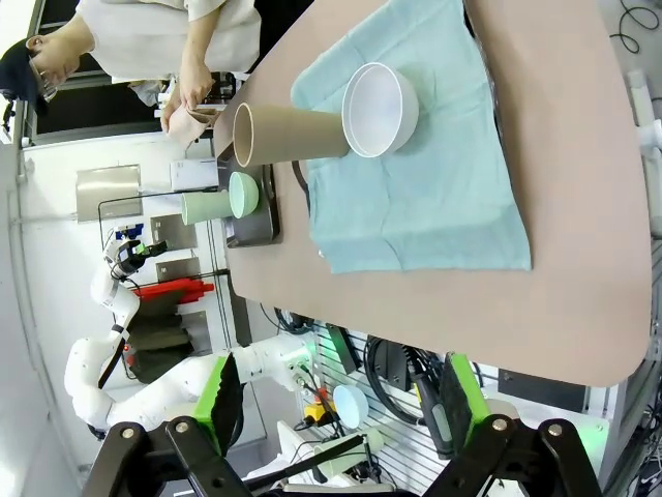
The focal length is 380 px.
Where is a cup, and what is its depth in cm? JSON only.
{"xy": [270, 135], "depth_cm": 45.9}
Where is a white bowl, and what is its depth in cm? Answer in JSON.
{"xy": [380, 100], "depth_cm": 46.0}
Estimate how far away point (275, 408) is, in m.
3.98
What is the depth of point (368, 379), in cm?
84.9
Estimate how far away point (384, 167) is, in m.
0.49
